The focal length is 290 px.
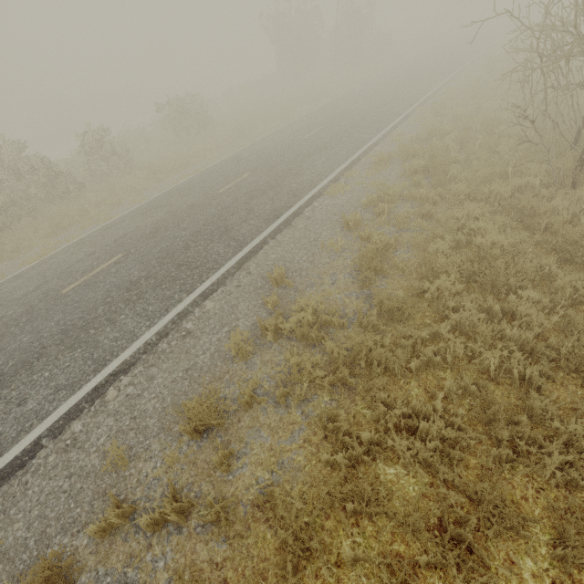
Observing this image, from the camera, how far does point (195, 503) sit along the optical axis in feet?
10.3

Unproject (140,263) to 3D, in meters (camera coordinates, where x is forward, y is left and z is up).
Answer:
(7.82, 4.07, 0.77)

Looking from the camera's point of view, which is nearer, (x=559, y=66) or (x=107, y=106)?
(x=559, y=66)

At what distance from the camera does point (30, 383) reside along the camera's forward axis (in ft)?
17.3

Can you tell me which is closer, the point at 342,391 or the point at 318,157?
the point at 342,391

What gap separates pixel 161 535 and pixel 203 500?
0.53 m

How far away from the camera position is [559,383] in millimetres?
3783

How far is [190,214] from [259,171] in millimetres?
3636

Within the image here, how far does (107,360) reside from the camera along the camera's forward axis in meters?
5.38

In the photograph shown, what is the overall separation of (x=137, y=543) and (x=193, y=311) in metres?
3.77

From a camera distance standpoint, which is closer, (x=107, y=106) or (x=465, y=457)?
(x=465, y=457)

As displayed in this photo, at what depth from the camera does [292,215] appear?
840cm

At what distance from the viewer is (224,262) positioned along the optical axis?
714cm

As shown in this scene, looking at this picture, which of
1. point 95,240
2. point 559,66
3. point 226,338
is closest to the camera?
point 226,338

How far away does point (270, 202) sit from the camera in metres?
9.20

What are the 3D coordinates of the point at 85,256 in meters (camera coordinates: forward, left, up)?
(8.93, 6.32, 1.07)

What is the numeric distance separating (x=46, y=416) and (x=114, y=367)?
3.77 feet

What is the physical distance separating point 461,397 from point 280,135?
1558 centimetres

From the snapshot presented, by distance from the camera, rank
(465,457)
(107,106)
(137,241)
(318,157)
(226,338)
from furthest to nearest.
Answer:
(107,106) → (318,157) → (137,241) → (226,338) → (465,457)

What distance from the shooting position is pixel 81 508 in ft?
12.1

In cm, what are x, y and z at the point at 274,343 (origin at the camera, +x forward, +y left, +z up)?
(507, 31, -90)

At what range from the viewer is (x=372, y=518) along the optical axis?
2.89 meters
